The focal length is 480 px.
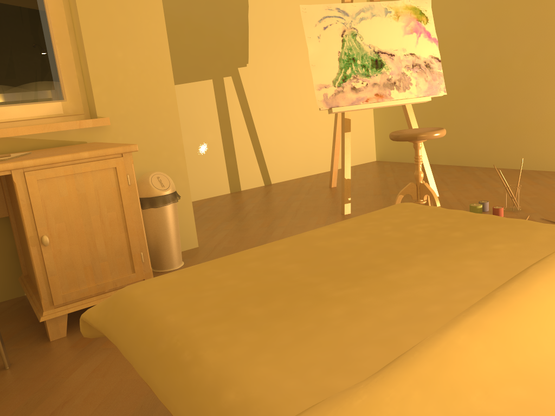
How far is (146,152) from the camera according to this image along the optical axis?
8.93 ft

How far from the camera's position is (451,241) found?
1.28 m

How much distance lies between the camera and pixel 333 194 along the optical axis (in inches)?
161

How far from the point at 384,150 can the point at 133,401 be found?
15.2 ft

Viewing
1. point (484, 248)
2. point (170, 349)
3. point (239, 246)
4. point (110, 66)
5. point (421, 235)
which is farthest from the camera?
point (239, 246)

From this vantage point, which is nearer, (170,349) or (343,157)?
(170,349)

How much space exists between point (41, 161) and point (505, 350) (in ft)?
5.49

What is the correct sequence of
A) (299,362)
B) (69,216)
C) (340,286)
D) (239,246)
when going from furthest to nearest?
1. (239,246)
2. (69,216)
3. (340,286)
4. (299,362)

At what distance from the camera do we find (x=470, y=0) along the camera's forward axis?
14.2 feet

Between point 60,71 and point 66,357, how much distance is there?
153 centimetres

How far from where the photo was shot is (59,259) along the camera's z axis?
6.19 ft

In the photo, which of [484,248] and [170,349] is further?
[484,248]

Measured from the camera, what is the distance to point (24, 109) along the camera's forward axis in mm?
2464

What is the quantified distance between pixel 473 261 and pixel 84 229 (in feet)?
4.83

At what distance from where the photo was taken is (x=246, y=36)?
4.55m

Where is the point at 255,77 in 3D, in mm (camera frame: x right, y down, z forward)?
(-218, -1267, 4654)

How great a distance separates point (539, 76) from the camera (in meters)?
3.99

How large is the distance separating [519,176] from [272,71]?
2614mm

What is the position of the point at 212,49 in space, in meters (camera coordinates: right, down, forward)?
(-0.59, -1.44, 4.37)

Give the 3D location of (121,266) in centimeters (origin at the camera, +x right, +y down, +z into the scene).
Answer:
(-66, 25, 203)

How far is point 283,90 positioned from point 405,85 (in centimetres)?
166

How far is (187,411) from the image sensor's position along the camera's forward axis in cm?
77

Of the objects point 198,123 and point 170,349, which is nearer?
point 170,349
